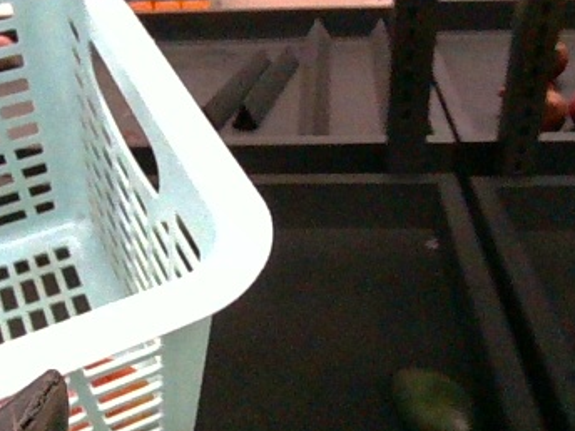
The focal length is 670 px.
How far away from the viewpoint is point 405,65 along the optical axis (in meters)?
0.77

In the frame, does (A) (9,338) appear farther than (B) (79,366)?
Yes

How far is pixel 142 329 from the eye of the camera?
0.633ft

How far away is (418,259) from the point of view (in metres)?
0.83

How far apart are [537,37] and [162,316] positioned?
690 millimetres

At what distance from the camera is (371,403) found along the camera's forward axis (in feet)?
2.00

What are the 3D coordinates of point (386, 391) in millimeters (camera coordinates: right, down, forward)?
(94, 167, 623)

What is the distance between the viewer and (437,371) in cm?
65.0

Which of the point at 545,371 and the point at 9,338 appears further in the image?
the point at 545,371

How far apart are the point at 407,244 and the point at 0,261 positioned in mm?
534

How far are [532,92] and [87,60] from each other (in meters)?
0.60

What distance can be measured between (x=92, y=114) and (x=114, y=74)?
0.07 metres

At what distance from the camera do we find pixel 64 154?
44.0 centimetres

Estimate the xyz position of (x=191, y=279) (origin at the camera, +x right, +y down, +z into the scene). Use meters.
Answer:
(-0.030, 0.020, 0.204)

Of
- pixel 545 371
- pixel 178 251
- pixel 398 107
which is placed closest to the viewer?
pixel 178 251

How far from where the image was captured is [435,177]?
0.86 m

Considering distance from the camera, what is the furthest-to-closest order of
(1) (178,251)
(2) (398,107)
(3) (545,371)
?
(2) (398,107) > (3) (545,371) > (1) (178,251)

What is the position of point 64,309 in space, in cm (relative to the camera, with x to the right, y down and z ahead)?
(-14.5, 6.1, 42.8)

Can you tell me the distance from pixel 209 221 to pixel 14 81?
0.25 m

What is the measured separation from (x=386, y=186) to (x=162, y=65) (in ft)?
1.90

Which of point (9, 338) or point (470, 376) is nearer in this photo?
point (9, 338)

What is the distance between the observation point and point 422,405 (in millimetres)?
568

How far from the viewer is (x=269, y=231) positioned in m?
0.22
